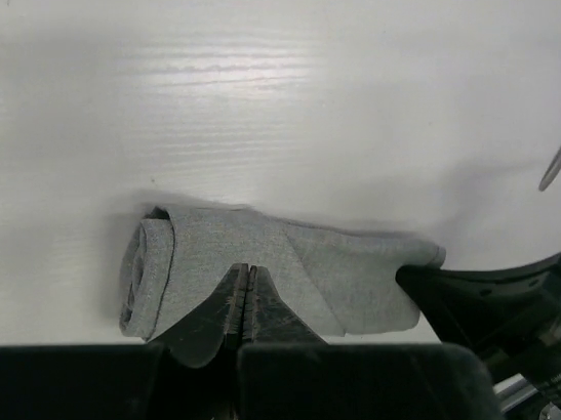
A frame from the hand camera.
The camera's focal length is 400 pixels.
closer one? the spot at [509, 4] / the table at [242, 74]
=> the table at [242, 74]
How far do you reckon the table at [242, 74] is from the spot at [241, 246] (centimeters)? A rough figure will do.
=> approx. 10 cm
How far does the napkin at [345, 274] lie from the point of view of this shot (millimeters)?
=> approx. 306 mm
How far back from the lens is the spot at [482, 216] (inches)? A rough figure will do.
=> approx. 16 in
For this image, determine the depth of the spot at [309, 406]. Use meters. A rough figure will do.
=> approx. 0.03 m
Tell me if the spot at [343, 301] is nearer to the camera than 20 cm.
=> no
